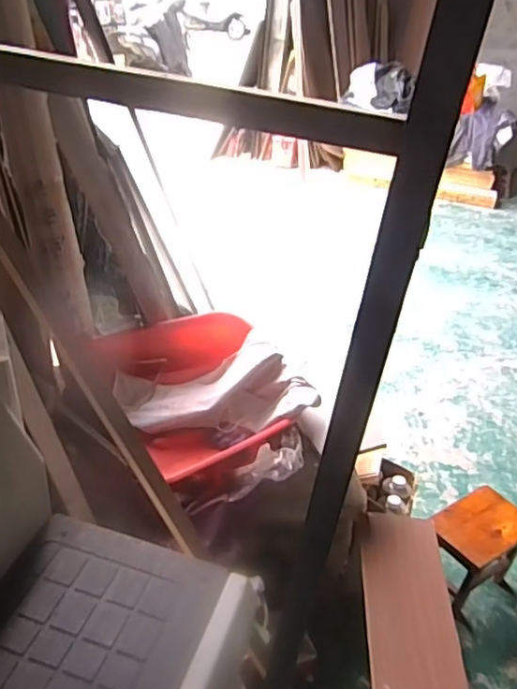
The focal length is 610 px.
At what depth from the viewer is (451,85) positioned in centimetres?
48.1

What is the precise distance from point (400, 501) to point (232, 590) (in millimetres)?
1184

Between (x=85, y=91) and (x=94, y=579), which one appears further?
(x=94, y=579)

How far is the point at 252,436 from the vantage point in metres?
1.604

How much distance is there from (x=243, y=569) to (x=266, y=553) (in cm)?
6.7

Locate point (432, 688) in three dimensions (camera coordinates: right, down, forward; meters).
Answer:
(0.398, 0.786, 1.333)

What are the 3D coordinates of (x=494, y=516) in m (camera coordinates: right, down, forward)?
(0.738, 0.539, 1.889)

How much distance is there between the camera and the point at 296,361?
5.660ft

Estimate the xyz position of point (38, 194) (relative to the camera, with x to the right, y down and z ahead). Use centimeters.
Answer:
(-51.0, -34.3, 144.9)

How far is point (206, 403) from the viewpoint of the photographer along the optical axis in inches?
65.06

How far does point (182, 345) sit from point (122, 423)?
2.051ft

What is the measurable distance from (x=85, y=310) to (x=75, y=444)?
367 millimetres

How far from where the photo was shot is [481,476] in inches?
99.28

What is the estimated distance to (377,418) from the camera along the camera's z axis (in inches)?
110.36

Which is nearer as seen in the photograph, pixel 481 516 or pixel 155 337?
pixel 155 337

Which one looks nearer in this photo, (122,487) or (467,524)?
(122,487)

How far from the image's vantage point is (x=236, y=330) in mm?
1830

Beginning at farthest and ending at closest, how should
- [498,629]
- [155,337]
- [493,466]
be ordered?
1. [493,466]
2. [498,629]
3. [155,337]

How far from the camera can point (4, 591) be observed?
2.709 feet

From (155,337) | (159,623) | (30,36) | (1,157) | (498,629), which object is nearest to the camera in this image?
(159,623)

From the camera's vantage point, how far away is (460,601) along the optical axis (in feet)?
6.106

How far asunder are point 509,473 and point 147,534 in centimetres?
175.2

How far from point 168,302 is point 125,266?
6.60 inches
